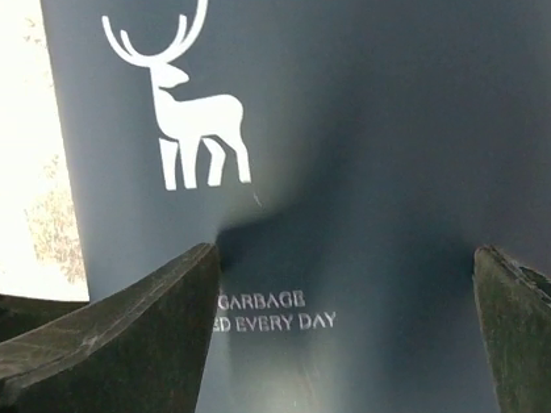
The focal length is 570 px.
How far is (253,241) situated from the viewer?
15.0 centimetres

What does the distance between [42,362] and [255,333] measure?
0.265 feet

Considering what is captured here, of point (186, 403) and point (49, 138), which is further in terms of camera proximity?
point (49, 138)

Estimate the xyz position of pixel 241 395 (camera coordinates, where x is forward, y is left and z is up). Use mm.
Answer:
(158, 9, -51)

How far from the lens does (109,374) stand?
0.087m

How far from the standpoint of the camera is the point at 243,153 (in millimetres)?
148

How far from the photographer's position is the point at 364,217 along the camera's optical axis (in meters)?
0.144

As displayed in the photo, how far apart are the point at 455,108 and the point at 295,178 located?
4.4cm

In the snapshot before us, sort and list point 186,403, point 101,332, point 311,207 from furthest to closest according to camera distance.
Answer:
point 311,207, point 186,403, point 101,332

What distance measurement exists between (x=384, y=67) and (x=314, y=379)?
0.271 ft

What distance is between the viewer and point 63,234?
1.992 feet

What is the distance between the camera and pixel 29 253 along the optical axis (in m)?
0.652

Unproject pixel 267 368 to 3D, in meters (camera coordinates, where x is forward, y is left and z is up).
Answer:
(0.154, 0.002, -0.043)

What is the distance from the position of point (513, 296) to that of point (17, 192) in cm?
62.3

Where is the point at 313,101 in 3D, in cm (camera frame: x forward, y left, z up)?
(14.2, -1.0, 2.6)

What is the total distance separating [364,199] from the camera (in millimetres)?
143

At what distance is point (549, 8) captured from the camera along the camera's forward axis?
141 mm

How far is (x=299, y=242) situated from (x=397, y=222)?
2.6cm

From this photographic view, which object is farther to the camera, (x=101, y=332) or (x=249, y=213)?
(x=249, y=213)

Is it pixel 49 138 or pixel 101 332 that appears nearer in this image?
pixel 101 332

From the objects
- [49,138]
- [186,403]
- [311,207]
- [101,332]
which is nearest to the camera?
[101,332]

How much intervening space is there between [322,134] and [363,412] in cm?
7.3

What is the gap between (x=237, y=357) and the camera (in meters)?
0.156
